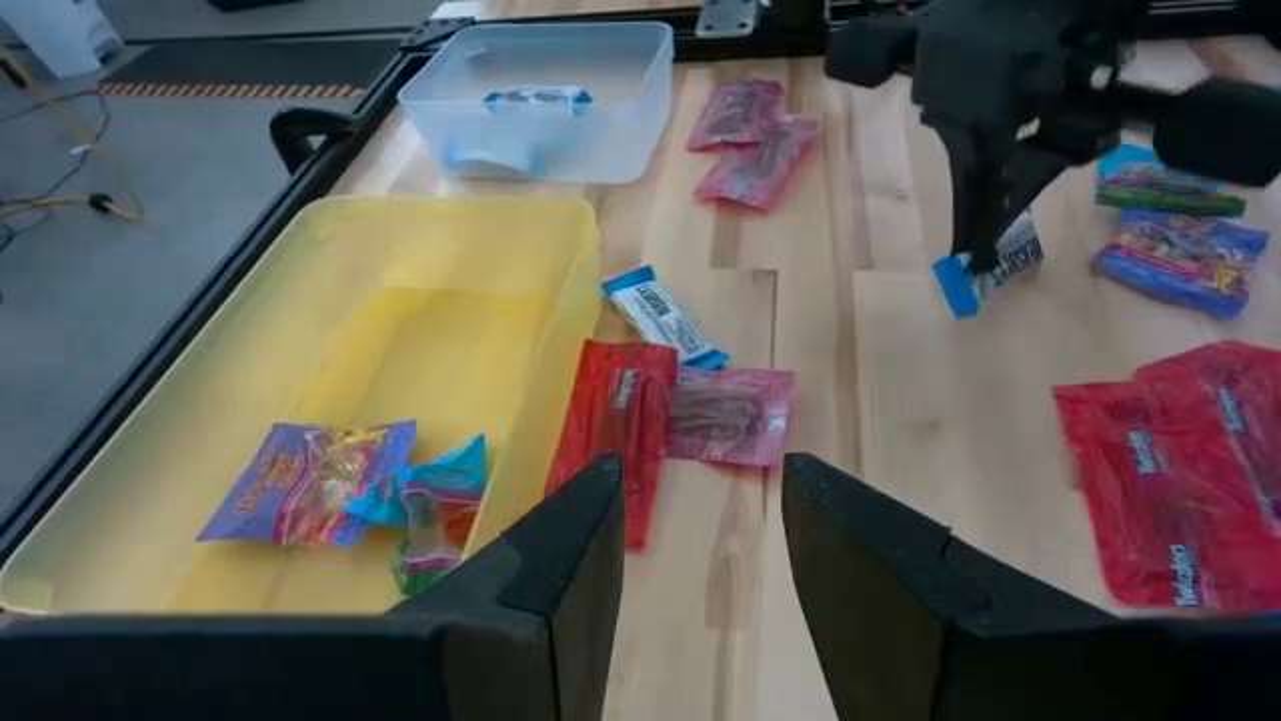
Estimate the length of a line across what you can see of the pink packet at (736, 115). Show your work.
True size ≈ 5.8 cm
Edge pixels: (701, 115), (775, 115)
Size in the image = 775 - 701 = 74 px
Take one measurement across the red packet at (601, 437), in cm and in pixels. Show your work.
True size ≈ 5.2 cm
Edge pixels: (563, 429), (660, 450)
Size in the image = sqrt((660 - 563)^2 + (450 - 429)^2) = 99 px
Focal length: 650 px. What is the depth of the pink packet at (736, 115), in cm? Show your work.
Distance from the camera = focal length * true size / size in the image = 650 * 5.8 / 74 = 50.9 cm
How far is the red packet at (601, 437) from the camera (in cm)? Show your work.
Distance from the camera = focal length * true size / size in the image = 650 * 5.2 / 99 = 34.1 cm
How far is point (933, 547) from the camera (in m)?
0.071
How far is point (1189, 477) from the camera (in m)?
0.270
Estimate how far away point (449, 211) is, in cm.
37.8
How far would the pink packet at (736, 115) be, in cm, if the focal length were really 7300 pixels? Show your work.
Distance from the camera = focal length * true size / size in the image = 7300 * 5.8 / 74 = 572.2 cm
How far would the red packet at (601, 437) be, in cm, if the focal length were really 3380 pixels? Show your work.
Distance from the camera = focal length * true size / size in the image = 3380 * 5.2 / 99 = 177.5 cm
